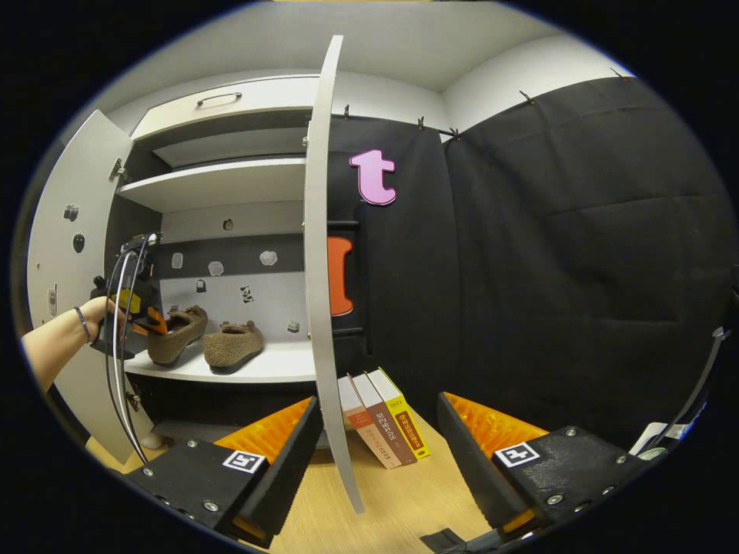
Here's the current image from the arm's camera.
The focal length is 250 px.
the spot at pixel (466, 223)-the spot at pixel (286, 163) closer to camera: The spot at pixel (286, 163).
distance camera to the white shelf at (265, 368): 44 centimetres.
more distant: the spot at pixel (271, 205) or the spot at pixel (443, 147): The spot at pixel (443, 147).
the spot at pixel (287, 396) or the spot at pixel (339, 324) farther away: The spot at pixel (339, 324).
